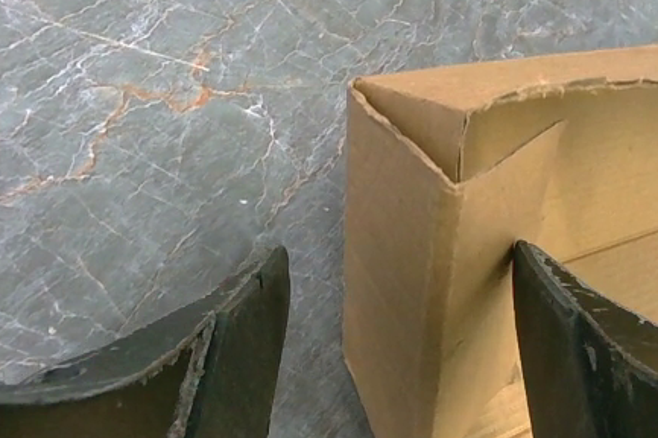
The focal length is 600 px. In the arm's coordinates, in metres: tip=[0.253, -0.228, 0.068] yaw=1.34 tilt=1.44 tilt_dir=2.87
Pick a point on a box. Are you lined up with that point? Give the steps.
Box: pixel (496, 154)
Spot straight below the gripper: (399, 263)
Offset right in the picture ≈ 0.007 m
Offset up in the picture ≈ 0.008 m
Picture right, in the arm's axes = (cos(yaw), sin(yaw)) = (cos(1.34), sin(1.34)) = (0.229, 0.973)
Picture up, in the arm's axes = (-sin(yaw), cos(yaw)) = (-0.973, 0.229)
Move = offset right × picture right + offset up × picture up = 0.007 × (0.229, 0.973) + 0.008 × (-0.973, 0.229) = (-0.006, 0.009) m
Goal = tip + move = (0.253, -0.228) + (-0.006, 0.009) = (0.247, -0.219) m
Length of the move = √((-0.006)² + 0.009²) = 0.011 m
Lined up (within 0.02 m)? 0.011 < 0.02, so yes
